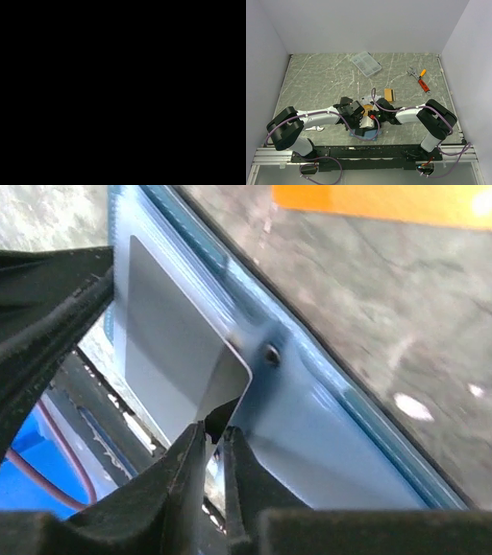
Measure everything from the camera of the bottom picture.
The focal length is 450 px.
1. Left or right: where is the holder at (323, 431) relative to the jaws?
Right.
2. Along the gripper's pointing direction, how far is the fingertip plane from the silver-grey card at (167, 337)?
0.024 m.
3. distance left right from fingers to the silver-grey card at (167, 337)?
0.015 m to the left.
